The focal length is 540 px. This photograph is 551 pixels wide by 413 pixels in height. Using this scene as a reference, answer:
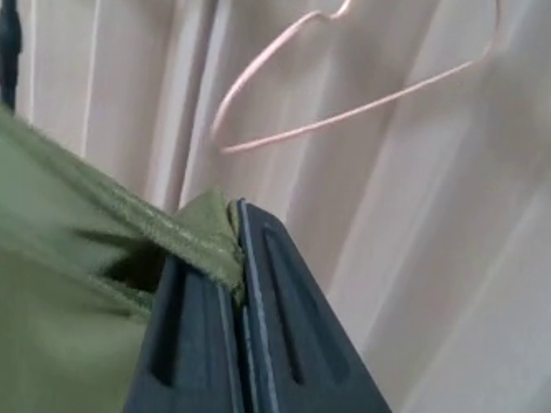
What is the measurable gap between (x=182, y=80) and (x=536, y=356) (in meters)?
0.623

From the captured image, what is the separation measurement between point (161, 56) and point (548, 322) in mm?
640

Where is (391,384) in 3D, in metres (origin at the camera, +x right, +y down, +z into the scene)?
(0.180, 0.280, 0.867)

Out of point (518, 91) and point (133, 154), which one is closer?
point (518, 91)

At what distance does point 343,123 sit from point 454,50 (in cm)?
15.2

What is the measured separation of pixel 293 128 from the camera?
0.785 m

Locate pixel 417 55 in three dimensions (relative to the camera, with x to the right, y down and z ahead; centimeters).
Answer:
(16.5, -17.8, 68.7)

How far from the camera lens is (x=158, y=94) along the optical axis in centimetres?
83.9

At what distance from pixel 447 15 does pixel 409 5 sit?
43 millimetres

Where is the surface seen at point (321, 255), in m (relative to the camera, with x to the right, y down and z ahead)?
(0.067, 0.075, 0.829)

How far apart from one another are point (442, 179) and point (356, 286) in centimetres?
20.9

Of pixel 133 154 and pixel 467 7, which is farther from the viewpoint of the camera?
pixel 133 154

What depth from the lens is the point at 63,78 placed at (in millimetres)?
921

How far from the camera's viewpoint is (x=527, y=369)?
76.8cm

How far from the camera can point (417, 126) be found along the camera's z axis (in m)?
0.718

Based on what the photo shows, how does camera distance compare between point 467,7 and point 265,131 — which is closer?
point 467,7

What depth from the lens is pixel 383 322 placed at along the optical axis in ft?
2.740

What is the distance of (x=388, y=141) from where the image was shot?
2.421 feet

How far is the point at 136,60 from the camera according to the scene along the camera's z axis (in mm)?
812

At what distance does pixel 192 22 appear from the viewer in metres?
0.785

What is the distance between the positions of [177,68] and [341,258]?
1.235ft
